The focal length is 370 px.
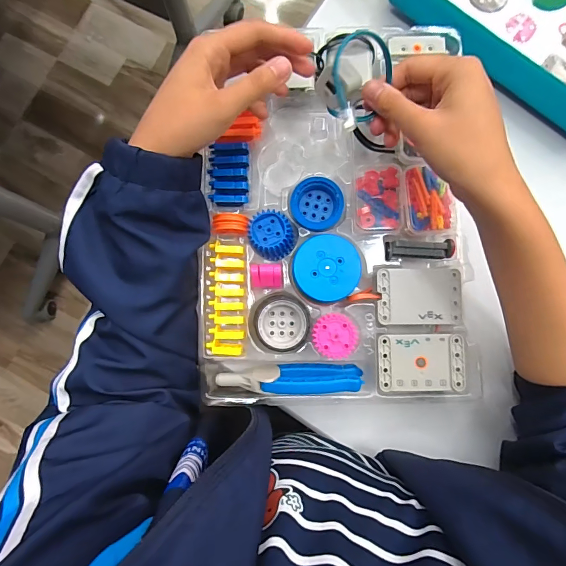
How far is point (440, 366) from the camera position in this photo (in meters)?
0.332

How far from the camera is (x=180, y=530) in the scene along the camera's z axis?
156mm

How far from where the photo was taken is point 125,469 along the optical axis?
23.8cm

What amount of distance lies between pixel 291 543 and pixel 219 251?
23.0cm

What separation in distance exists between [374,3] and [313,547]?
0.484 metres

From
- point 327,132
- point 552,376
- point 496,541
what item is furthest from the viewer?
point 327,132

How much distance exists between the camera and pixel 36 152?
96.6cm

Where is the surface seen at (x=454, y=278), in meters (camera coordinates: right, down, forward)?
(0.154, -0.004, 0.336)

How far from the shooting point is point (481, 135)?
251mm

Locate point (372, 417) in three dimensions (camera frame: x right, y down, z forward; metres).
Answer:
(0.086, 0.130, 0.361)

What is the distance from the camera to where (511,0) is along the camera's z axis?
38.5 centimetres

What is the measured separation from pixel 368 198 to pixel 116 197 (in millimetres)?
215

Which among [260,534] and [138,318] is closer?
[260,534]

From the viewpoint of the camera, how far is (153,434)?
0.292m

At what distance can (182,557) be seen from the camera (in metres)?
0.149

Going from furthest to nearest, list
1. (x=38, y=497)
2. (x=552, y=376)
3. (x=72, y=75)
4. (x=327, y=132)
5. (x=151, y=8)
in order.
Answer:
(x=72, y=75), (x=151, y=8), (x=327, y=132), (x=552, y=376), (x=38, y=497)

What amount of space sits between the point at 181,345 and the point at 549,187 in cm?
40.3

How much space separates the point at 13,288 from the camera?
3.344ft

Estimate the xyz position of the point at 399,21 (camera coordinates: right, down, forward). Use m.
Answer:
(0.122, -0.273, 0.392)

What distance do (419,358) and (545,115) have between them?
27.0 centimetres

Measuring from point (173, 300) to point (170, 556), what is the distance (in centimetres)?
19.6

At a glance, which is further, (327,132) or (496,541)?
(327,132)

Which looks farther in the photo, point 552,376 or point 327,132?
point 327,132
